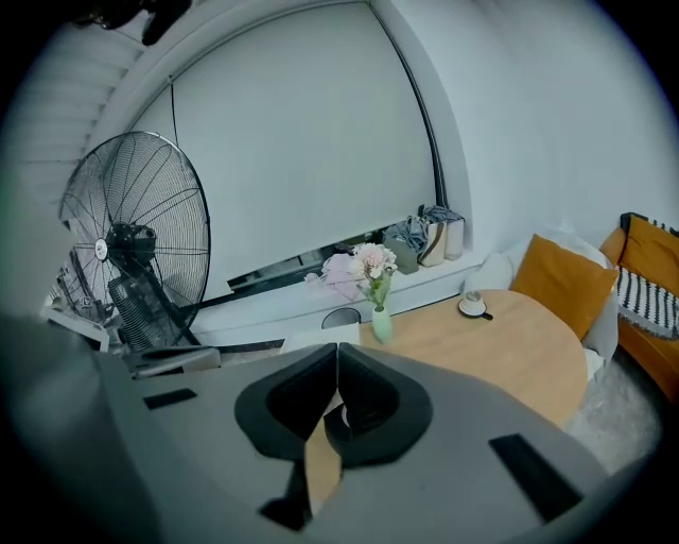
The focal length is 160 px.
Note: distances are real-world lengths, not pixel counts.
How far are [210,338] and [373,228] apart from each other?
1446 mm

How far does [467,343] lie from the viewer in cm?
31.4

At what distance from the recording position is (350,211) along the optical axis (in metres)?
0.911

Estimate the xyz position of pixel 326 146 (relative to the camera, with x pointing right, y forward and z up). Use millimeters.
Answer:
(-87, 749, 680)

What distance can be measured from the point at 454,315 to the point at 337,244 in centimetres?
84.3

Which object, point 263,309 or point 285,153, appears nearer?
point 285,153

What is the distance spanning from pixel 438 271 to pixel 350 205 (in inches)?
24.52

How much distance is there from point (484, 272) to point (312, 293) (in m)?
1.033

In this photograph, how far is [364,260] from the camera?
36.0 centimetres

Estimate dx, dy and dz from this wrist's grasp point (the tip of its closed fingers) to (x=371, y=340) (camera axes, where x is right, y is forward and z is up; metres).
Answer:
(0.094, 0.339, -0.153)

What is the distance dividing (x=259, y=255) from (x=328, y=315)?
58.3cm

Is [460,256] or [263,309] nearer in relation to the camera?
[460,256]

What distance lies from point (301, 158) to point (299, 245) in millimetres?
508

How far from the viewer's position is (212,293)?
3.439 ft

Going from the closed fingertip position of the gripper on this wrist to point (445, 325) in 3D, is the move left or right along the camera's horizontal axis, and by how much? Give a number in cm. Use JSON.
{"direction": "right", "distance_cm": 29.3}

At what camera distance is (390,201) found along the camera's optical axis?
35.32 inches

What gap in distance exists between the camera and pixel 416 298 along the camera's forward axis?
87.3 cm

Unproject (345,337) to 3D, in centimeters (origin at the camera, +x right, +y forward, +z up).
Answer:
(0.9, 42.1, -18.4)

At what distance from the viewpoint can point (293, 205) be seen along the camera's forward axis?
87.0 centimetres

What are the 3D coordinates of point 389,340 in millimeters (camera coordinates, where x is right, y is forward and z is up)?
(134, 421, -197)

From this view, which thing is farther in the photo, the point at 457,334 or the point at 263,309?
the point at 263,309

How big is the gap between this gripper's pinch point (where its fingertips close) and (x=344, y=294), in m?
0.775

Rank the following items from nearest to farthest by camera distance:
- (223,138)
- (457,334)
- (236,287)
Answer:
1. (457,334)
2. (223,138)
3. (236,287)

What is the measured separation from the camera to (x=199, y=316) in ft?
3.794

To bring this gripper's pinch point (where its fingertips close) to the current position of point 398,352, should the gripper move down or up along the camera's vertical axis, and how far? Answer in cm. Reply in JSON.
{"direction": "down", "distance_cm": 16.2}

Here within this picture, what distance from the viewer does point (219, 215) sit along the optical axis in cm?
83.7

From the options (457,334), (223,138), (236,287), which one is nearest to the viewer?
(457,334)
